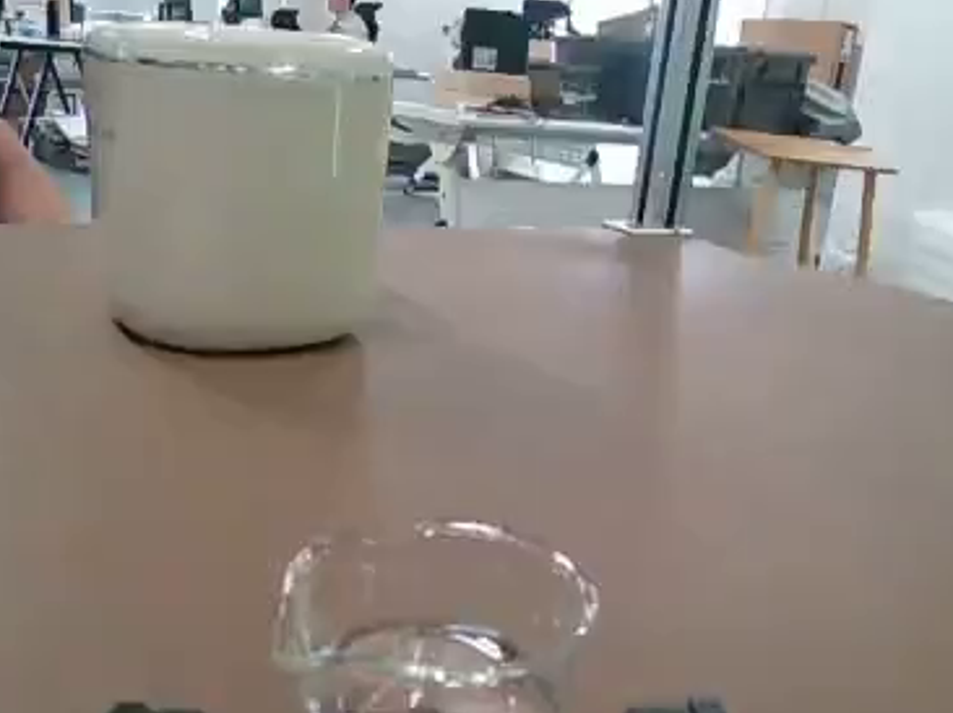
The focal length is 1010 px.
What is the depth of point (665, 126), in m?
0.937
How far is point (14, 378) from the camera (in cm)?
40.1
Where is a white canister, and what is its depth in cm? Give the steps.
Location: (235, 136)
Endpoints: (238, 29), (238, 349)
Apparent size = 349 - 29 = 320 px
Physical size ≈ 13.6 cm
Depth = focal length * physical size / apparent size = 1010 * 13.6 / 320 = 42.9 cm
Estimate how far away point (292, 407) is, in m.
0.400
